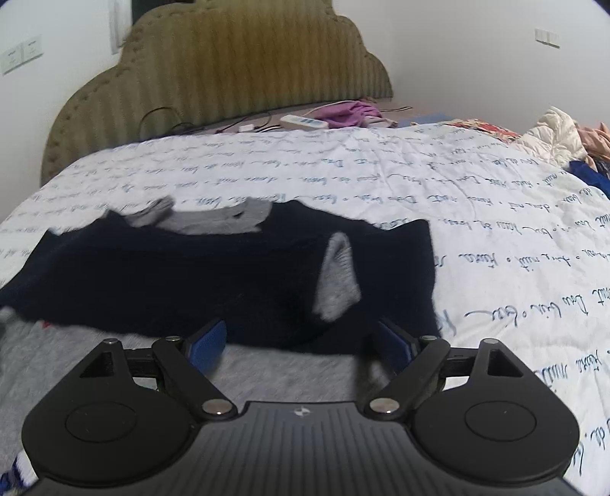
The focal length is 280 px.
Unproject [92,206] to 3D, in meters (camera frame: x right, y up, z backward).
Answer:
(-0.339, 0.080, -0.369)

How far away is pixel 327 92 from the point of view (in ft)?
4.539

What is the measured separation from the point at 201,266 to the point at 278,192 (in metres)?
0.175

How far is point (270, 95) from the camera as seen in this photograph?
1.163 m

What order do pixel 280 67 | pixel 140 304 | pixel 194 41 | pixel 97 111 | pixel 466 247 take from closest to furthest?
pixel 140 304 → pixel 466 247 → pixel 97 111 → pixel 194 41 → pixel 280 67

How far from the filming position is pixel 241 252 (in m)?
0.230

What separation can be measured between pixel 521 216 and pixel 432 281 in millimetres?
243

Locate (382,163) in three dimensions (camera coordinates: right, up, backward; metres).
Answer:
(0.133, 0.150, -0.436)

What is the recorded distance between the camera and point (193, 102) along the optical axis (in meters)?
0.936

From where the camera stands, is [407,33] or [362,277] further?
[407,33]

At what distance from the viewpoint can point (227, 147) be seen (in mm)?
538

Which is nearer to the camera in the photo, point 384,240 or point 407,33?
point 384,240

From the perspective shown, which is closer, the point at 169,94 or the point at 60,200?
the point at 60,200

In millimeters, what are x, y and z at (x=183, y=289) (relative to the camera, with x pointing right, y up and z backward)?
(-87, -25, -198)

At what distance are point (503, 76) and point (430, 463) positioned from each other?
203.8cm

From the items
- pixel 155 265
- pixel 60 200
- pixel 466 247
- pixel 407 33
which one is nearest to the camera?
pixel 155 265

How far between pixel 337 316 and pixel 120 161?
2.154 ft

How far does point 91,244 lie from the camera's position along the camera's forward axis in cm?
21.4

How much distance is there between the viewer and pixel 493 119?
1364 mm

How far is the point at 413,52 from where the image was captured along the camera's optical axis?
1523mm

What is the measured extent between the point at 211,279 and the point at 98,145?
3.032 ft

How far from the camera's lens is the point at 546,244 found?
0.798 feet

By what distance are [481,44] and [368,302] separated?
2.011 meters
